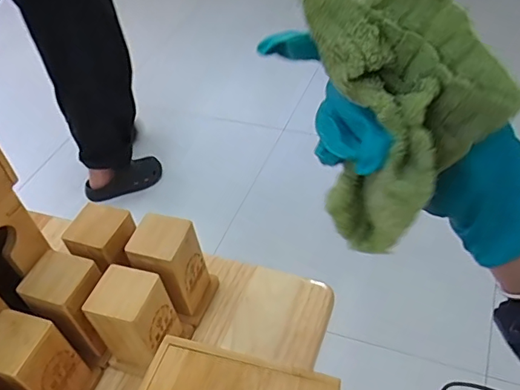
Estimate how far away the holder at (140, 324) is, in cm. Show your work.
Edge pixels: (103, 273), (152, 358)
Physical span ~ 7.7 cm
Span in pixels = sqrt((152 - 103)**2 + (358 - 273)**2) = 98 px
Focal length ~ 480 px
Depth = focal length * physical span / span in pixels = 480 * 7.7 / 98 = 37.7 cm
